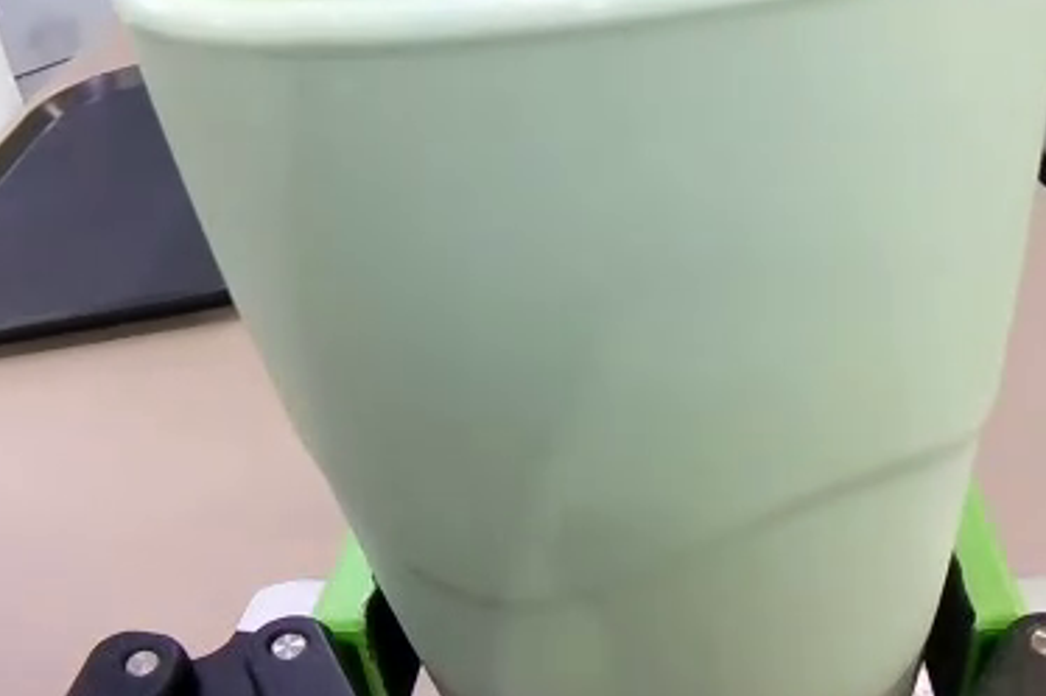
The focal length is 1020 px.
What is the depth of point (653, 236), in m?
0.058
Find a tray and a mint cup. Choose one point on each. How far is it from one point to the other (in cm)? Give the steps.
Tray: at (68, 236), depth ≈ 44.4 cm
Mint cup: at (608, 132), depth ≈ 5.5 cm
Difference across the image ≈ 29.2 cm
Depth difference = 44.4 - 5.5 = 38.9 cm
Distance = √(difference across the image² + depth difference²) = √(29.2² + 38.9²) = 48.6 cm
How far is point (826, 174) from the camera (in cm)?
5.9
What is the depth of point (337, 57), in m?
0.053
